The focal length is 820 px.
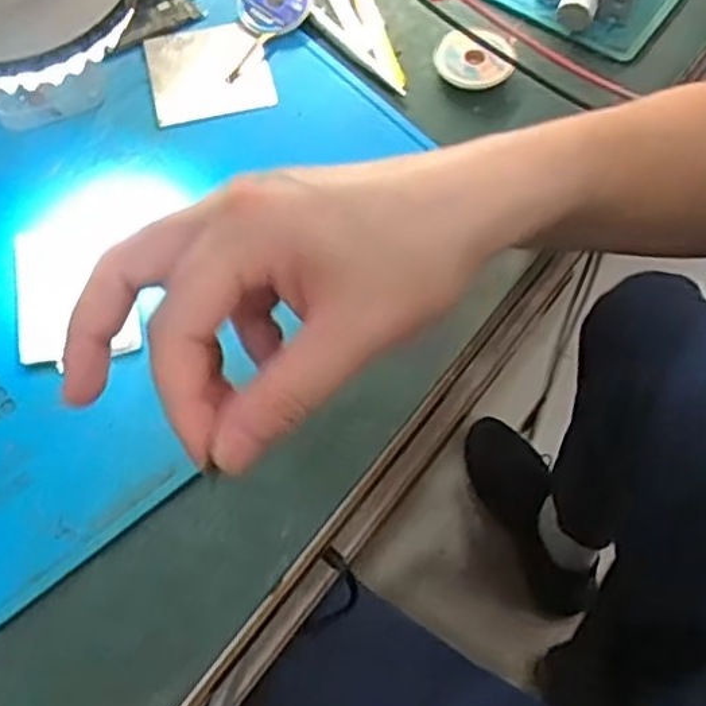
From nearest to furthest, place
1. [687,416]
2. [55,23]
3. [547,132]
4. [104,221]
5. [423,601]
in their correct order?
[55,23], [547,132], [104,221], [687,416], [423,601]

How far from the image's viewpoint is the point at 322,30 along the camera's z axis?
0.471 m

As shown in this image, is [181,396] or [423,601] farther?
[423,601]

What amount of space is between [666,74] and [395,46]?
164 millimetres

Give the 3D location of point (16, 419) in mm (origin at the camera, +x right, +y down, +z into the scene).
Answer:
(-155, 30, 374)

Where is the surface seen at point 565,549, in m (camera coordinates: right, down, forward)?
(0.246, 0.227, 0.968)

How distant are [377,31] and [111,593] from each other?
0.339 meters

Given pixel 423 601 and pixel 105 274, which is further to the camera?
pixel 423 601

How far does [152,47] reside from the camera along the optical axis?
46.9cm

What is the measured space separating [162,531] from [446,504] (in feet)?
2.571

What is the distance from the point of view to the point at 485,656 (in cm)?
102.4

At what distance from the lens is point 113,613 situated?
333mm

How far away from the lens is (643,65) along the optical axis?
0.465 metres

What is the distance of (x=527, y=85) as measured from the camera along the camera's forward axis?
0.438m

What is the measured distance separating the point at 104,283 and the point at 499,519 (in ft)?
2.942

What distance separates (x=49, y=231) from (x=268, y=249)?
0.215m

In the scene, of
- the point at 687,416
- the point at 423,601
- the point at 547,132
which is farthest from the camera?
the point at 423,601

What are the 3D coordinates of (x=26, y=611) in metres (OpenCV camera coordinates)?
(-0.133, 0.105, 0.336)

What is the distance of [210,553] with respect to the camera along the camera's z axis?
1.134 ft

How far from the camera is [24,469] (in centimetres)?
36.3

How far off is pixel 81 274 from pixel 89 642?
17.2 cm

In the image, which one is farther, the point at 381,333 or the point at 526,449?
the point at 526,449

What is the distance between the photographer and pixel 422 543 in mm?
1073
